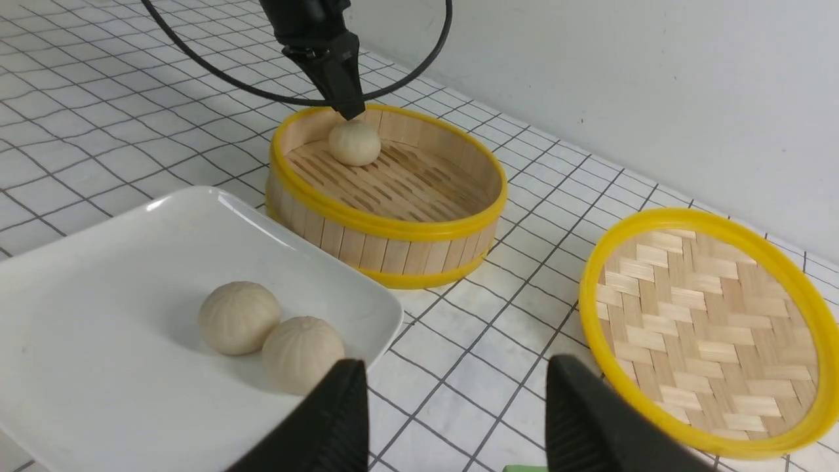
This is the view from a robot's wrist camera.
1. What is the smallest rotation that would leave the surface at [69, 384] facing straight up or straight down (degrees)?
1
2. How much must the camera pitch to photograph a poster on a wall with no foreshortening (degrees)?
34
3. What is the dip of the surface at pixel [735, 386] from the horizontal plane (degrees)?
16
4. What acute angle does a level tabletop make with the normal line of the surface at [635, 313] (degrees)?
65
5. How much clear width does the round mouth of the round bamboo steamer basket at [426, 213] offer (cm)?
21
